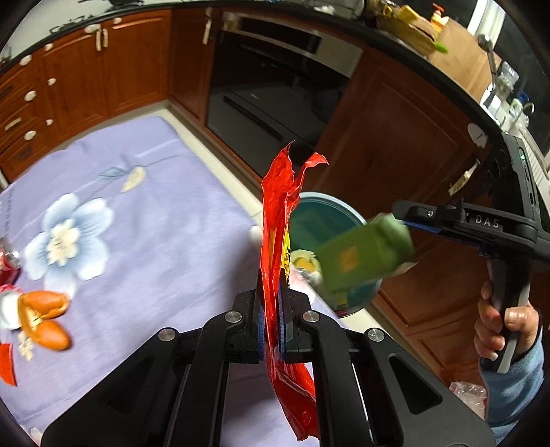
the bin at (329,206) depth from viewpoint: 16 inches
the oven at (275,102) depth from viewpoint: 23 inches
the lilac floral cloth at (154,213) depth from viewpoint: 9 inches
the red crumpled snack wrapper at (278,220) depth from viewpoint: 4 inches
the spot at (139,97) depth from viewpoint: 38 inches
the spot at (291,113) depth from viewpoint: 23 inches
